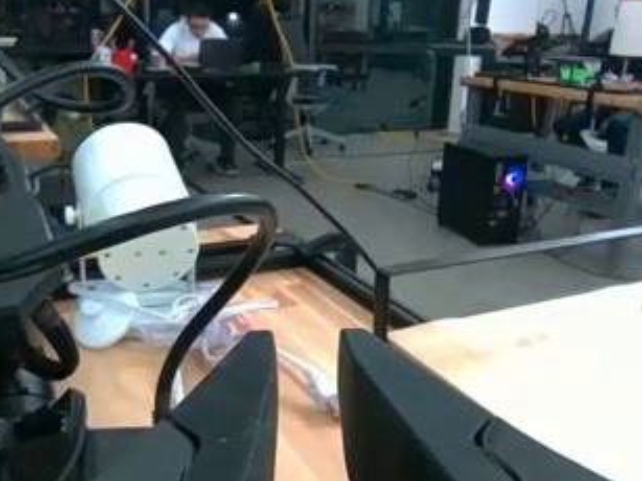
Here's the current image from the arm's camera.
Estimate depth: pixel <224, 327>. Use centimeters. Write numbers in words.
sixty-one centimetres
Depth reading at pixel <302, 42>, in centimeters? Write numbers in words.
four hundred seventy-one centimetres
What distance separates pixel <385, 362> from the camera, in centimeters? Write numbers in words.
nine centimetres
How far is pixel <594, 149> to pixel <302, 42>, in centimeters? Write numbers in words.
two hundred nine centimetres
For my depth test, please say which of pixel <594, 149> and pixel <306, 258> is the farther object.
pixel <594, 149>
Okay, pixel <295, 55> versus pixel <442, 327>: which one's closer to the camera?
pixel <442, 327>
